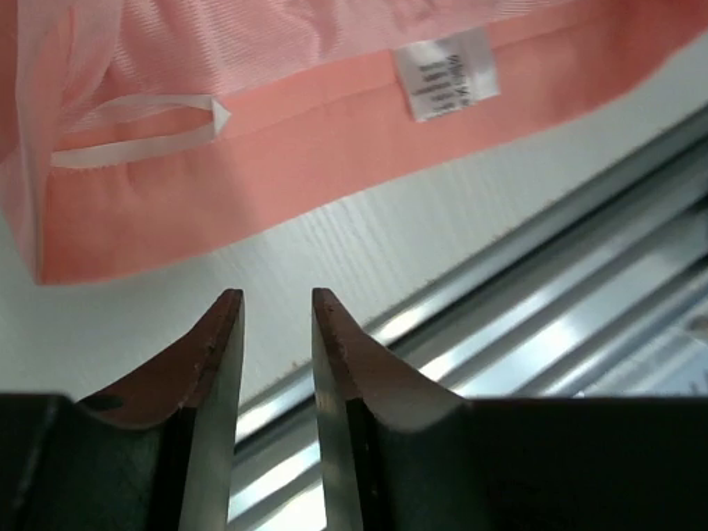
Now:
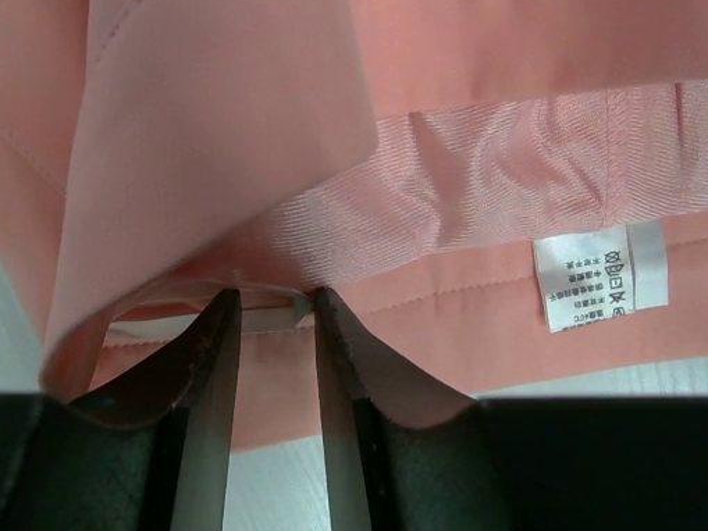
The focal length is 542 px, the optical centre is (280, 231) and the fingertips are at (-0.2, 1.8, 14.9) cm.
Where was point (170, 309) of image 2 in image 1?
[99, 133]
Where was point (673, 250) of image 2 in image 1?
[496, 52]
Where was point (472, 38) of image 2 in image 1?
out of view
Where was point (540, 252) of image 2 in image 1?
[398, 58]
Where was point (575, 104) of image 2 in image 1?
out of view
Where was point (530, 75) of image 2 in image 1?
out of view
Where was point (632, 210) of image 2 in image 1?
[460, 19]
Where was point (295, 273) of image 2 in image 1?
[208, 86]
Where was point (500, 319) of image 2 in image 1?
[377, 118]
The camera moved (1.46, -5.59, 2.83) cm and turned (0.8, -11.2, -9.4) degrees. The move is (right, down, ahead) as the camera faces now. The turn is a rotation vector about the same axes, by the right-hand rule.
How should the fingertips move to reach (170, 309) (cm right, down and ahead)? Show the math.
Same point in image 1: (99, 133)
Lens distortion: small
Corrected for the turn = (99, 133) rotated by (-0.8, 11.2, 9.4) degrees = (227, 126)
Disparity in y = 126 - 309 = -183 px
Pixels from centre = 126 - 231 = -105 px
Depth = (focal length × move down - pixels from centre × move ahead) / disparity = (542 × (-5.59) - (-105) × 2.83) / (-183) = (-3029.78 - (-297.15)) / (-183) = -2732.63 / (-183) = 14.9 cm
Right of the camera = (x - centre x) × depth / focal length = (170 - 280) × 14.9 / 542 = -3.0 cm
Down from the camera = (y - centre y) × depth / focal length = (309 - 231) × 14.9 / 542 = 2.1 cm
From the fingertips = (right, down, depth) - fingertips = (-3.0, 2.1, 14.9) - (-0.2, 1.8, 14.9) = (-2.8, 0.3, 0.0) cm
Would the fingertips close on that exact spot? maybe
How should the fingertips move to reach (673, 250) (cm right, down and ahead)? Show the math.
Same point in image 1: (496, 52)
Lens distortion: small
Corrected for the turn = (496, 52) rotated by (-0.8, 11.2, 9.4) degrees = (659, 92)
Disparity in y = 92 - 250 = -158 px
Pixels from centre = 92 - 231 = -139 px
Depth = (focal length × move down - pixels from centre × move ahead) / disparity = (542 × (-5.59) - (-139) × 2.83) / (-158) = (-3029.78 - (-393.37)) / (-158) = -2636.41 / (-158) = 16.7 cm
Right of the camera ≈ 12.3 cm
Down from the camera ≈ 0.6 cm
From the fingertips = (right, down, depth) - fingertips = (12.3, 0.6, 16.7) - (-0.2, 1.8, 14.9) = (12.5, -1.2, 1.8) cm
Would the fingertips close on that exact spot? no
